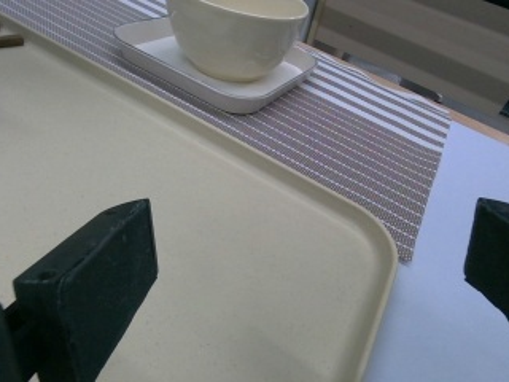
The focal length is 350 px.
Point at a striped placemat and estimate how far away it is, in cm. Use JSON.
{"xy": [350, 131], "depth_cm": 29.7}
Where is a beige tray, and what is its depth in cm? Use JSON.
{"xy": [67, 144], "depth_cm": 19.8}
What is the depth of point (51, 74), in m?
0.245
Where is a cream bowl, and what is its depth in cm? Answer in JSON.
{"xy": [236, 35], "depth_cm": 25.4}
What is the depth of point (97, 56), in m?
0.285
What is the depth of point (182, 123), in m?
0.231
